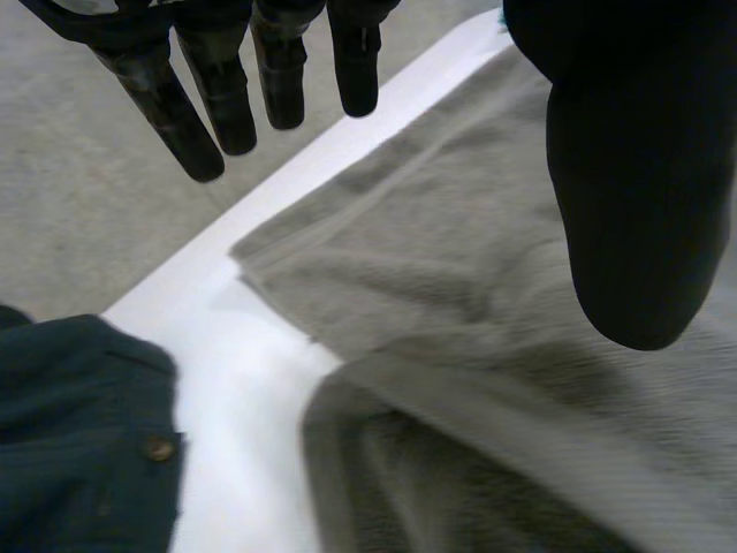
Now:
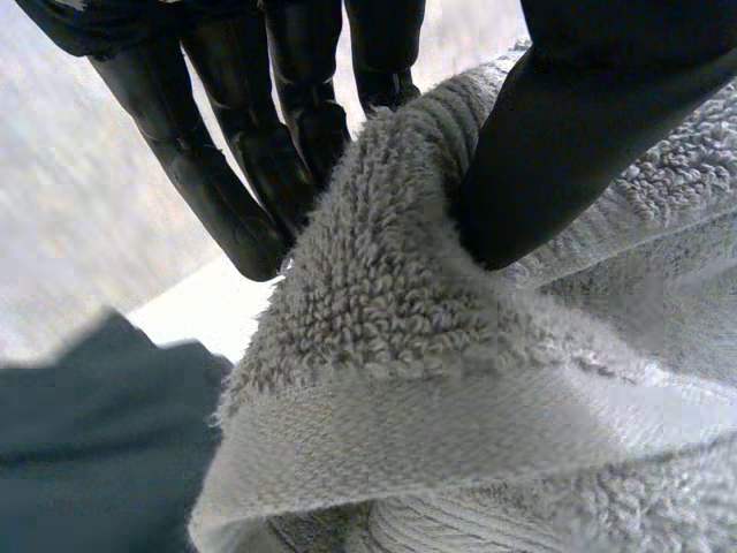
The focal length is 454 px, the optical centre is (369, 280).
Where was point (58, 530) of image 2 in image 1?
out of view
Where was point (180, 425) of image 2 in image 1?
[50, 402]
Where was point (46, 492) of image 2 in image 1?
out of view
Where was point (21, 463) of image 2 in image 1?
out of view
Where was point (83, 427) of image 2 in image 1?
out of view
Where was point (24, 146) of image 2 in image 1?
out of view
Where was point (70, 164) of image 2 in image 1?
out of view
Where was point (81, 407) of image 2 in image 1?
out of view
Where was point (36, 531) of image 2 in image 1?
out of view
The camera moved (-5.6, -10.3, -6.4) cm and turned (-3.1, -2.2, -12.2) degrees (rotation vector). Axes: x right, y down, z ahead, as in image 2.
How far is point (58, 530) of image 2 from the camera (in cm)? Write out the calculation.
Same point in image 1: out of view, so can't triangulate
Estimated depth: about 26.9 cm
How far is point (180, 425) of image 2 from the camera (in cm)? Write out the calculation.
Same point in image 1: (50, 402)
Lens distortion: small
With the camera's turn undone = (50, 402) rotated by (3.1, 2.2, 12.2) degrees = (63, 308)
Disparity in x = 63 - 180 = -117 px
Pixels from centre = 63 - 369 = -306 px
Depth = (focal length * move right - pixels from centre * move ahead) / disparity = (454 * (-5.6) - (-306) * (-6.4)) / (-117) = (-2542.4 - 1958.4) / (-117) = -4500.8 / (-117) = 38.5 cm
